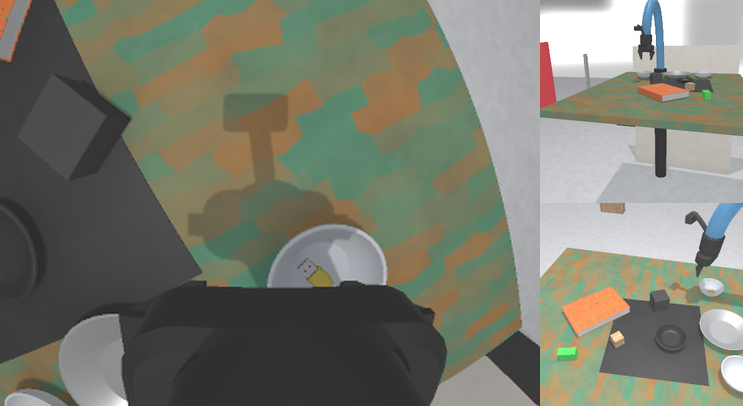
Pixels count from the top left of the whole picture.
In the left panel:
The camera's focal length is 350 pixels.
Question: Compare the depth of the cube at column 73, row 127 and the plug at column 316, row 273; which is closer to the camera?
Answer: Looks like the cube.

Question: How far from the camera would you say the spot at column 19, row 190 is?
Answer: Close to 25.3 cm.

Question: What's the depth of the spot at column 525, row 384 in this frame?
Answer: Close to 97.7 cm.

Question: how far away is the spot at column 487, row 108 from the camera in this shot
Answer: It's 113.0 cm away.

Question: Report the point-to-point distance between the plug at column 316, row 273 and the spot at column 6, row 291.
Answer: It comes to 28.5 cm.

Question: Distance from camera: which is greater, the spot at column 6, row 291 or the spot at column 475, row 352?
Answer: The spot at column 475, row 352 sits farther back.

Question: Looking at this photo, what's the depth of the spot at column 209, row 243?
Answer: Close to 27.6 cm.

